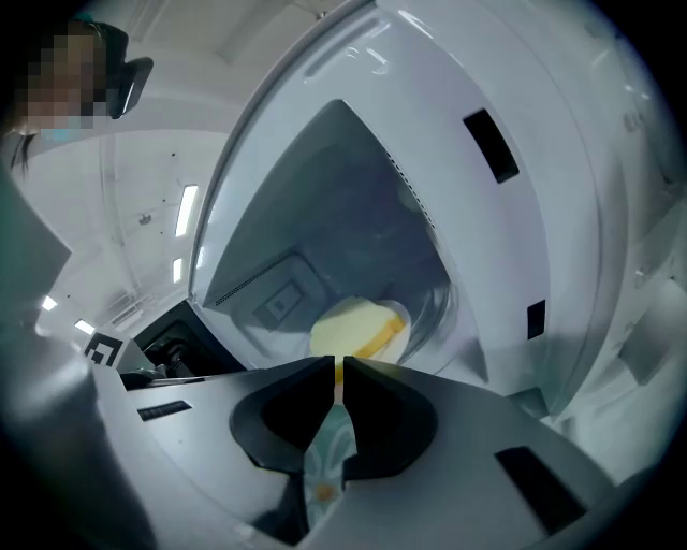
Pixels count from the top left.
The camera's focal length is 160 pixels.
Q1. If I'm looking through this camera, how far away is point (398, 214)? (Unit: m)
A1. 0.269

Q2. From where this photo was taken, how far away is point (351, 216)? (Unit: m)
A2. 0.307

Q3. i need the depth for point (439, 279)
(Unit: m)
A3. 0.207

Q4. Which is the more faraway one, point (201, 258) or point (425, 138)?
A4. point (201, 258)

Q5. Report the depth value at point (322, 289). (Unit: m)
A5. 0.408

